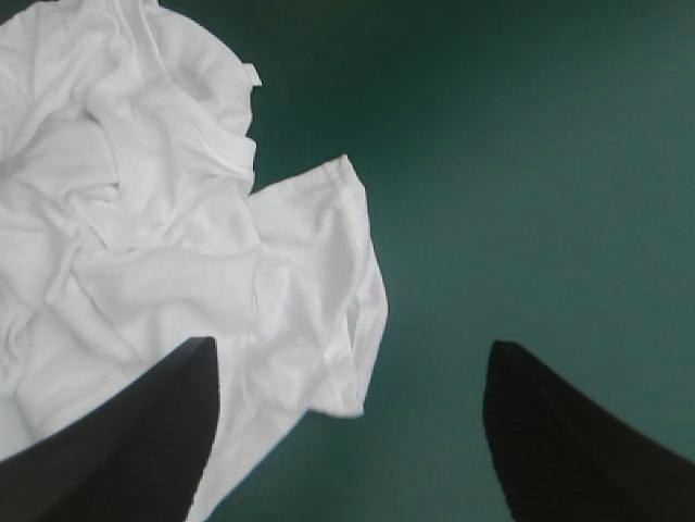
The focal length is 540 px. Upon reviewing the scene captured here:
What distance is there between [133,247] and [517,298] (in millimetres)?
236

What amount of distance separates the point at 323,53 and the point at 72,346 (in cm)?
24.2

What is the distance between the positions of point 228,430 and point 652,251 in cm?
29.0

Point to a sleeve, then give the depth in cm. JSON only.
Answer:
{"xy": [315, 282], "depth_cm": 33.7}

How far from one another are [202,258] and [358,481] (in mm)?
162

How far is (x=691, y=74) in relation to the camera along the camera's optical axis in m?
0.38

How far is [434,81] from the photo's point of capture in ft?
1.22

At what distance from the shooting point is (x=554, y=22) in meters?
0.38

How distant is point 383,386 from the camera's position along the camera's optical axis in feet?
1.09

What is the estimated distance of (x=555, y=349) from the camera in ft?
1.12

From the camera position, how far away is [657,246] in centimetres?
35.5

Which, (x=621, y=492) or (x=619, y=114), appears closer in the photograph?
(x=621, y=492)

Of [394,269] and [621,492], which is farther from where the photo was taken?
[394,269]

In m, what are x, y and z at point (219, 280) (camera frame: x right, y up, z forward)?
(-0.071, -0.025, 0.300)

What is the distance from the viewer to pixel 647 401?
0.34m

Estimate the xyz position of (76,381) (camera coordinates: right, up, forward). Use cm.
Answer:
(-15.1, -8.1, 30.3)

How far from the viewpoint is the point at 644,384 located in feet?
1.11
